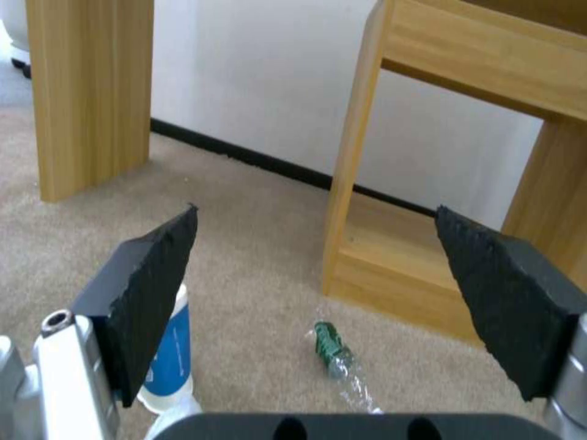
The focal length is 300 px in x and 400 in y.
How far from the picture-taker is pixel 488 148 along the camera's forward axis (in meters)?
1.16

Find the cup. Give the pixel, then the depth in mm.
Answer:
(171,367), 388 mm

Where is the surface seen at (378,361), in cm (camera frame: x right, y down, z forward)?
(16.0, 20.7, 57.2)

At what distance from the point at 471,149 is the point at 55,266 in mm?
1333

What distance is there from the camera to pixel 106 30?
817 millimetres

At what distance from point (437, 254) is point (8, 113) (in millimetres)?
1517

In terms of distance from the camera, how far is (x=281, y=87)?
120.0 centimetres

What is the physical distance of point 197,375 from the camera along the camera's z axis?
1.494ft

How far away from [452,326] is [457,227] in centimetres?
67.2

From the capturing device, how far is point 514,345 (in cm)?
8.8

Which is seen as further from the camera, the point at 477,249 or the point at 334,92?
the point at 334,92

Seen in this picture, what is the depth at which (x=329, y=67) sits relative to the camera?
3.799ft

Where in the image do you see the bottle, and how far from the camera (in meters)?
(333,352), 0.484 meters

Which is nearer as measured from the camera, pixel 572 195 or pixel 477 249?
pixel 477 249

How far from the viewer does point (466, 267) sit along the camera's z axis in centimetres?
10.8

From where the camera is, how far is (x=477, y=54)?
0.53m

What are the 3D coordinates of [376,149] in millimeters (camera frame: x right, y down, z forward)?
(333, -215, 1210)

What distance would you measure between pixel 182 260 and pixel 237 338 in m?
0.45

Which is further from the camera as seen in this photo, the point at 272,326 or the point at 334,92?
the point at 334,92
